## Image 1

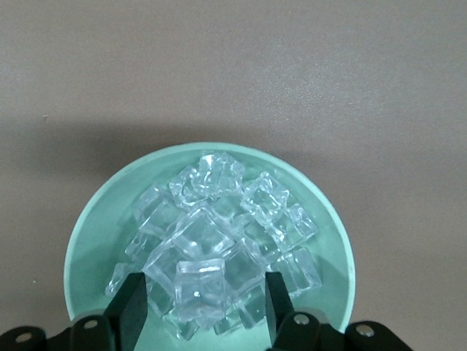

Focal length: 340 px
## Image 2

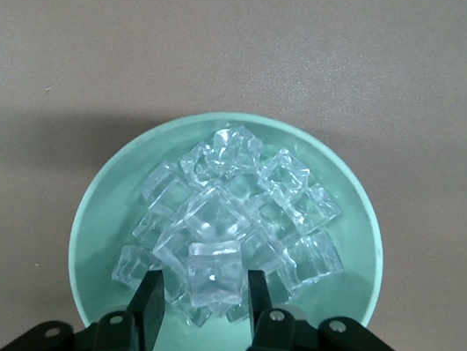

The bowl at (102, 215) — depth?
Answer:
15.4 cm
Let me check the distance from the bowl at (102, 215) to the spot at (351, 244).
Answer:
11.4 cm
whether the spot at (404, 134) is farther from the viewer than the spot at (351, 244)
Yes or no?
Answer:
yes
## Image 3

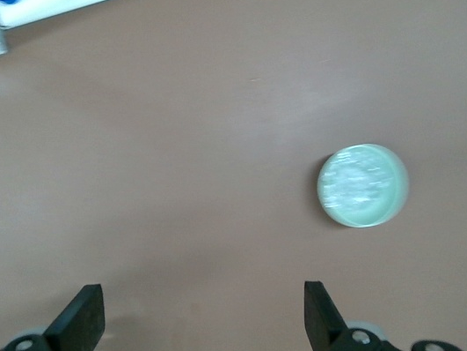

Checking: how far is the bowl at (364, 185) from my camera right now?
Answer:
58.8 cm
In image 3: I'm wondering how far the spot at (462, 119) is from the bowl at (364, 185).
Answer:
22.1 cm
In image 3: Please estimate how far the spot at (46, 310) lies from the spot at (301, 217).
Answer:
48.5 cm
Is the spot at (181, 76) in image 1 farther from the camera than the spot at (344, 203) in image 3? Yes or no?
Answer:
no
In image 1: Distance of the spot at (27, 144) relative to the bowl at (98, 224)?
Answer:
7.6 cm
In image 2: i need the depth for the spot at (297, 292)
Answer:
17.4 cm
